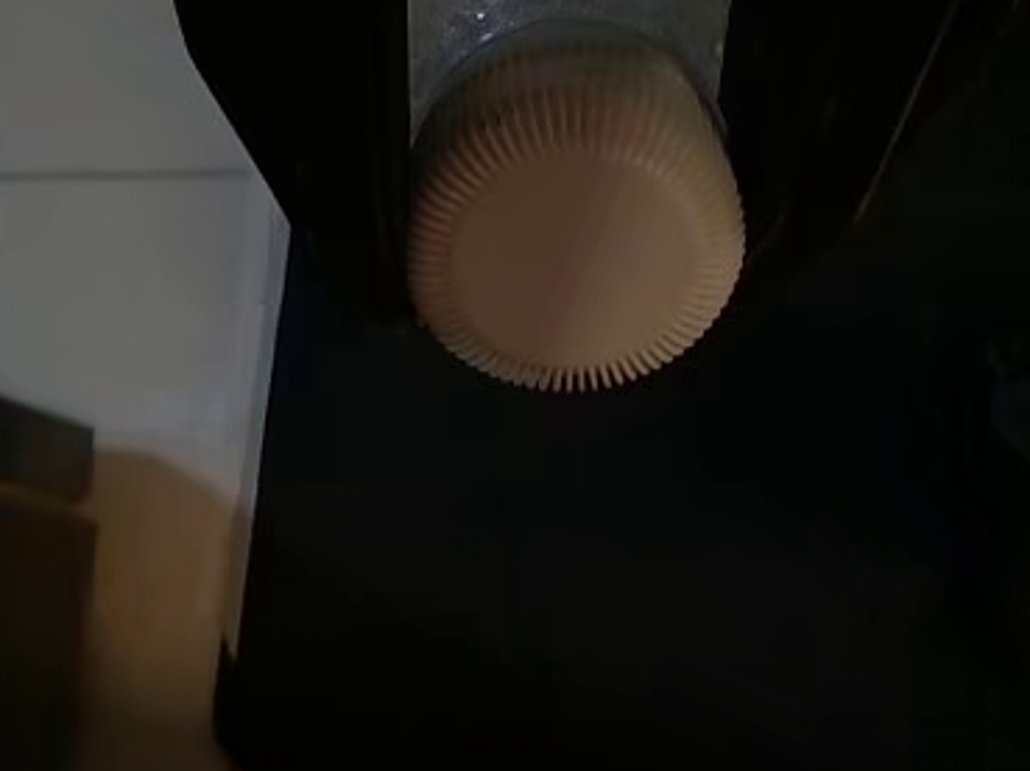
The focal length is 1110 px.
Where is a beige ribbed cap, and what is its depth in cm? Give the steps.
Position in the image: (579, 216)
Endpoints: (577, 46), (577, 389)
Apparent span = 389 - 46 = 343 px
Actual span ≈ 2.7 cm
Depth = focal length · actual span / apparent span = 1110 · 2.7 / 343 = 8.7 cm
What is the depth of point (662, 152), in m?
0.08
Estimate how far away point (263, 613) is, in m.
0.62
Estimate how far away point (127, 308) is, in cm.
66.0
